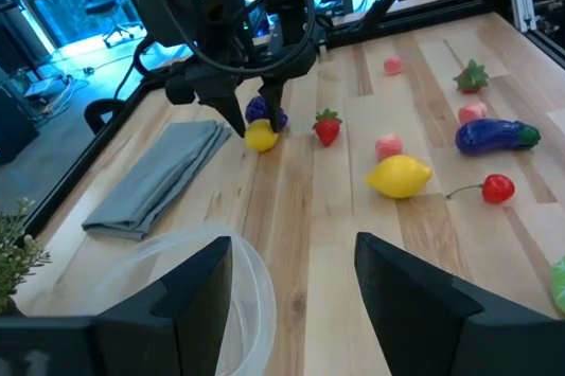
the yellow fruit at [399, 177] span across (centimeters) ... 5
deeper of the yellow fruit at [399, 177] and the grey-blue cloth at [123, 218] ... grey-blue cloth
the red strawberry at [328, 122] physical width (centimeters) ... 4
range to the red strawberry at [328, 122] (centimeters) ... 45
